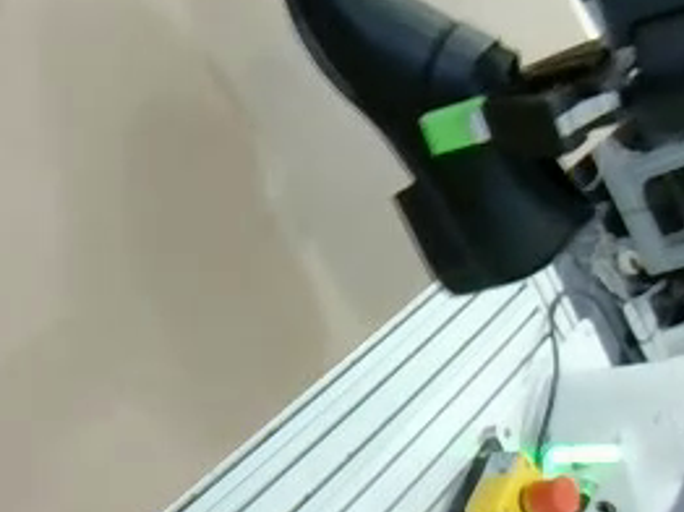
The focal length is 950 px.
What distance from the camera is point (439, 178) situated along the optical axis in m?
0.527

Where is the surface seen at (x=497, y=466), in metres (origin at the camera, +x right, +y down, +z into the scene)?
(0.146, 0.188, 0.852)

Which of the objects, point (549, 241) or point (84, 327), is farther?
point (549, 241)

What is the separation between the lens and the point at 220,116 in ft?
1.918

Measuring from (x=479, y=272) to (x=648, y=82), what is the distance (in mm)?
162

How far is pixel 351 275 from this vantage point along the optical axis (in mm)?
627

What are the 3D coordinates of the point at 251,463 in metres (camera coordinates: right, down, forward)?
(-0.066, 0.155, 0.698)

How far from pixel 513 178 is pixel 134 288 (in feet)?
0.703

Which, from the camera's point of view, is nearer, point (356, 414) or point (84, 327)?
point (84, 327)

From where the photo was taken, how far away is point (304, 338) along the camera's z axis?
1.911 ft

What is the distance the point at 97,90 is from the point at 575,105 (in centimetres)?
26.4

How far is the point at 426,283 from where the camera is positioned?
0.683 meters

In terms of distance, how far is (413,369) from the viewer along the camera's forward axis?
0.855 metres

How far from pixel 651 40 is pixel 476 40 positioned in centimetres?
12.0

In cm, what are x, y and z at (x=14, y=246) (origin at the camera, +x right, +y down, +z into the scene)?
(-16.4, -0.7, 45.9)

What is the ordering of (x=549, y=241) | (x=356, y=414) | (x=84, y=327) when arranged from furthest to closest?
(x=356, y=414), (x=549, y=241), (x=84, y=327)

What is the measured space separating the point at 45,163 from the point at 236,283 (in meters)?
0.135

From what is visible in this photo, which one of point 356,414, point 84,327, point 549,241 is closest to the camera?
point 84,327

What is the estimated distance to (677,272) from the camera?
9.537ft

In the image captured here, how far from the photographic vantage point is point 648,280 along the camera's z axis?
9.324 ft

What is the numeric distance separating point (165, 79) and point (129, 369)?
18.3 cm

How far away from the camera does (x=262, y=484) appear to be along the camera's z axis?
700 mm
